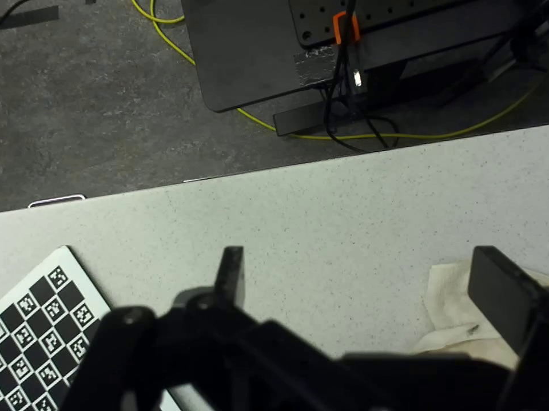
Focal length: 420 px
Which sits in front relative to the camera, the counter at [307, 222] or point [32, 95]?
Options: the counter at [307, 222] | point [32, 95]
the counter at [307, 222]

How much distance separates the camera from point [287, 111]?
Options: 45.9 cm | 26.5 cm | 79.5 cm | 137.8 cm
137.8 cm

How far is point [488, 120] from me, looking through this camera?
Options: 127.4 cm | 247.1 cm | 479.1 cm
127.4 cm

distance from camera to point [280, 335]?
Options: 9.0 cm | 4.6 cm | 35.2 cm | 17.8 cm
9.0 cm

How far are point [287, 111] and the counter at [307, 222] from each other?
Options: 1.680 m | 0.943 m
0.943 m

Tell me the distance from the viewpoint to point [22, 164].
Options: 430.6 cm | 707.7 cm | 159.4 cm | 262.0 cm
159.4 cm

